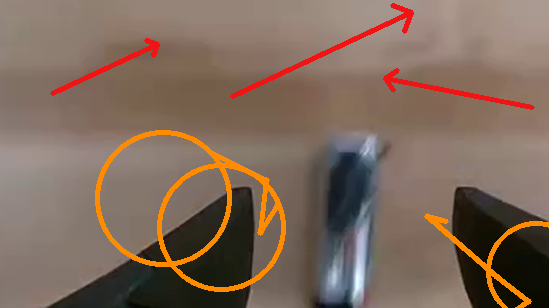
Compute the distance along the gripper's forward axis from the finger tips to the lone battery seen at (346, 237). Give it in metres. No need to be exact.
0.01
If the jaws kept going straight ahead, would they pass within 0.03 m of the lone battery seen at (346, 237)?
Yes.
